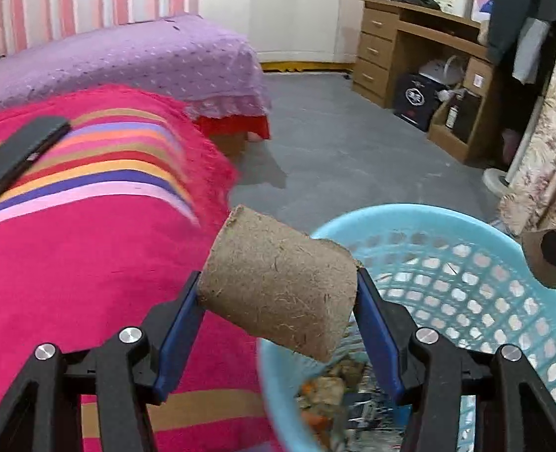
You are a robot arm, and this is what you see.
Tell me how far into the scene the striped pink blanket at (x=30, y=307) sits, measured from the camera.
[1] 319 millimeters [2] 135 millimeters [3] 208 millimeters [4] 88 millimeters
2
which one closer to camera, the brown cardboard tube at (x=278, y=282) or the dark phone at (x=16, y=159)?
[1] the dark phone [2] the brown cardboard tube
2
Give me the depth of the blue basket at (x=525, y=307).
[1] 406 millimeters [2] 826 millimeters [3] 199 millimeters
3
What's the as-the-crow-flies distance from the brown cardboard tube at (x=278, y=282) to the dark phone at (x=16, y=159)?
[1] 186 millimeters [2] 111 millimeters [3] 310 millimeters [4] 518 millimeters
3
